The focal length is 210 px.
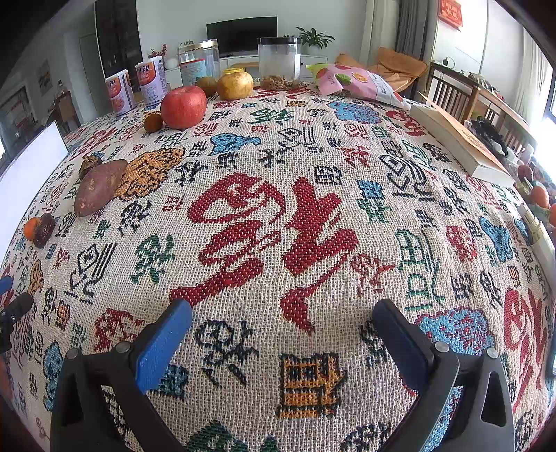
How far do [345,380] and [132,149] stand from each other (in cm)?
33.5

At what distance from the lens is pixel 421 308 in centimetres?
10.4

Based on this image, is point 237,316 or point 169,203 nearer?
point 237,316

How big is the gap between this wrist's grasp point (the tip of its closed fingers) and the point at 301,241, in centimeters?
3.7

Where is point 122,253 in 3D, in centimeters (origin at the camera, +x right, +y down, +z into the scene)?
(-11.8, 1.1, 12.7)

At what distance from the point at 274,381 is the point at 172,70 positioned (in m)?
3.102

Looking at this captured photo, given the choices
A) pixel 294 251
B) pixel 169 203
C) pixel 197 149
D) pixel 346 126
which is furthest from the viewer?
pixel 346 126

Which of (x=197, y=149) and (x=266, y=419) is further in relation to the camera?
(x=197, y=149)

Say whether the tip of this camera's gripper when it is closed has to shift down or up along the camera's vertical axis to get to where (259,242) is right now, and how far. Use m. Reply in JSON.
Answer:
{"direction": "up", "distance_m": 0.034}

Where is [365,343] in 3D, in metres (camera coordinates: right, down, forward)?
(0.044, 0.054, 0.095)

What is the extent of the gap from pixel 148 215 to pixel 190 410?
0.471 feet

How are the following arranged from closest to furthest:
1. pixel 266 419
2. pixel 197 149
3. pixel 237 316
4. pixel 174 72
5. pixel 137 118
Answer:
1. pixel 266 419
2. pixel 237 316
3. pixel 197 149
4. pixel 137 118
5. pixel 174 72

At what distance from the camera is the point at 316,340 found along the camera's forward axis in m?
0.098

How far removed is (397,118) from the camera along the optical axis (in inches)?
10.97

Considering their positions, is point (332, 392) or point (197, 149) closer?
point (332, 392)

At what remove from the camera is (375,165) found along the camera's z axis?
17.2 centimetres

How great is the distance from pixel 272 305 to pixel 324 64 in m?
0.447

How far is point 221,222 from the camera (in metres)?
0.143

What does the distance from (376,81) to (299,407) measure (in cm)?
48.3

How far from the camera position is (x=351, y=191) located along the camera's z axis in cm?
16.2

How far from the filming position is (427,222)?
5.64 inches

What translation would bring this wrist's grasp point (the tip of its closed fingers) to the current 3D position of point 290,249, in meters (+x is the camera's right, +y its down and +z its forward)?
(0.005, -0.030, 0.001)

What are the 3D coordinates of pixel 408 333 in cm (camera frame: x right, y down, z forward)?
(5.2, 3.8, 6.9)

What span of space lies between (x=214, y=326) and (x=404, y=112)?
0.450 metres

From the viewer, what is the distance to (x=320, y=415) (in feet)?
0.243

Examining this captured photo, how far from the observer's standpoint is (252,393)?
8.2 centimetres

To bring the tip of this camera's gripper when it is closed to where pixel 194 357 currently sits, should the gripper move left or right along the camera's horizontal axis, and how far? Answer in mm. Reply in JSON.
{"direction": "left", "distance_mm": 45}
